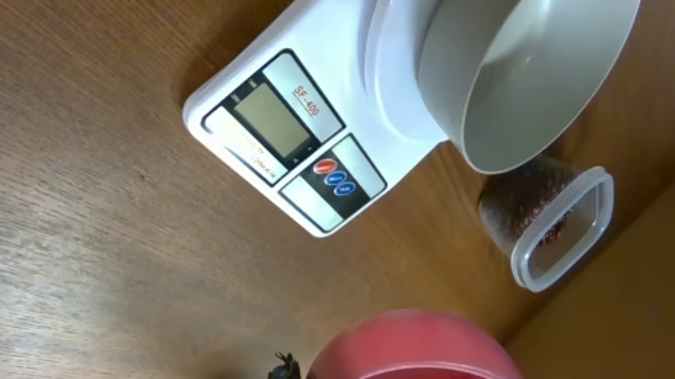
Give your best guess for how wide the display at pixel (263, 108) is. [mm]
Around 20 millimeters.
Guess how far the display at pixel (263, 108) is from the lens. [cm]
Around 23.8 centimeters.
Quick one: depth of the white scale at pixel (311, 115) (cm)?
Around 25.6 centimeters.
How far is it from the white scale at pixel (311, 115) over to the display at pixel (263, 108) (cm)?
Around 3.0 centimeters.
